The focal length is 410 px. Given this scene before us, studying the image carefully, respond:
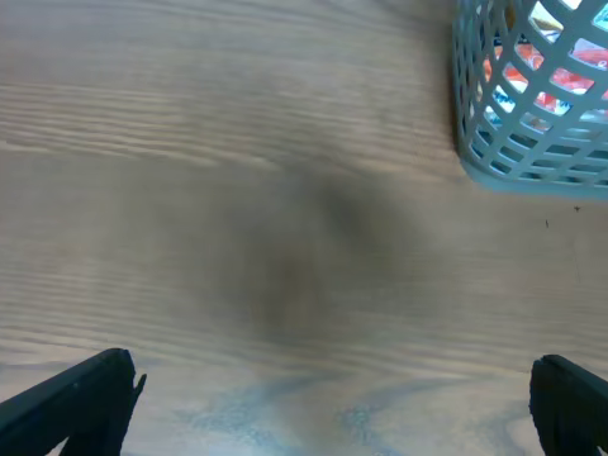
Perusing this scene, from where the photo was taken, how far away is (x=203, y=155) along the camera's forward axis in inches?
15.97

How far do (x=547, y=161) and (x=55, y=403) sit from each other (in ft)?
1.231

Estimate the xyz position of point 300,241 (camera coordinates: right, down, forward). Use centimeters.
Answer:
(-0.2, 1.2, 37.2)

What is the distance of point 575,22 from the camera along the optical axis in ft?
0.662

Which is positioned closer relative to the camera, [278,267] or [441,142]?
[278,267]

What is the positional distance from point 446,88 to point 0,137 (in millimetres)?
451

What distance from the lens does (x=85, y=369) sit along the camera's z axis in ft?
0.275

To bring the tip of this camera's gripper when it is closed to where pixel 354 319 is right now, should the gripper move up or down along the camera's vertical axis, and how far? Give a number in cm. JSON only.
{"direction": "down", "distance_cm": 4.3}

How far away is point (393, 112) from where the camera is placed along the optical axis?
429mm

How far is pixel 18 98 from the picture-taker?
43.0 cm

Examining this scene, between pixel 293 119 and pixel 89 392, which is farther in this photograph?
pixel 293 119

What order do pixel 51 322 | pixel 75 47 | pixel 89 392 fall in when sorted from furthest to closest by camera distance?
pixel 75 47 → pixel 51 322 → pixel 89 392

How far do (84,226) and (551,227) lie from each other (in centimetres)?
43.1

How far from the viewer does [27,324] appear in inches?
13.48

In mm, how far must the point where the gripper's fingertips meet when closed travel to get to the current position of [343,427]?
249

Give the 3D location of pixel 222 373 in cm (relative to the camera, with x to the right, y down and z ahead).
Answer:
(-6.4, 11.4, 32.8)

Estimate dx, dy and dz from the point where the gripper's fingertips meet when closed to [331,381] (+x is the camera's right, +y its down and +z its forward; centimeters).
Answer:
(1.6, 8.8, 23.0)

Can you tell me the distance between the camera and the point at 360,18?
482 mm

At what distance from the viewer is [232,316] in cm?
34.6

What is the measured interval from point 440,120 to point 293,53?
0.584 ft

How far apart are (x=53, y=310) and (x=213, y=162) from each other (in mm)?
183

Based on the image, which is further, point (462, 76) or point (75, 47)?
point (75, 47)

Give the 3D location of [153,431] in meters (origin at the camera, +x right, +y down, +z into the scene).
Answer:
(-0.111, 0.151, 0.312)

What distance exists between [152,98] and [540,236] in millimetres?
408

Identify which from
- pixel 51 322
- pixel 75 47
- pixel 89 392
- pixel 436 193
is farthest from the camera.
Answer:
pixel 75 47

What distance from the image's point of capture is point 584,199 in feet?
1.280

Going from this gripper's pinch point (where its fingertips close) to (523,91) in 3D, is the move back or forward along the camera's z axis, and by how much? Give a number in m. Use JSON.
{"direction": "forward", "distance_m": 0.162}
